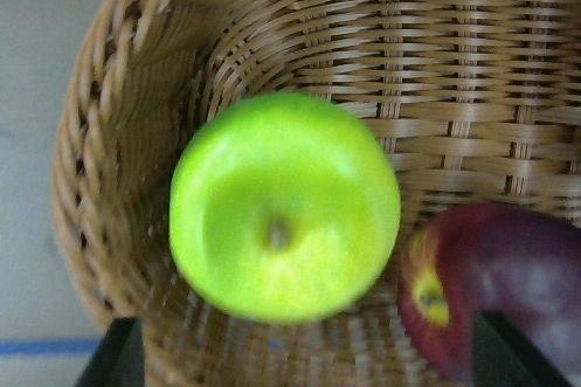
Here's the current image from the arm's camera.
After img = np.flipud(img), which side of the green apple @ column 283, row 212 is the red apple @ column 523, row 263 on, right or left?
right
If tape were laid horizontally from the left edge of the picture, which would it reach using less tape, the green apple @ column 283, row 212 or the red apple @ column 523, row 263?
the green apple
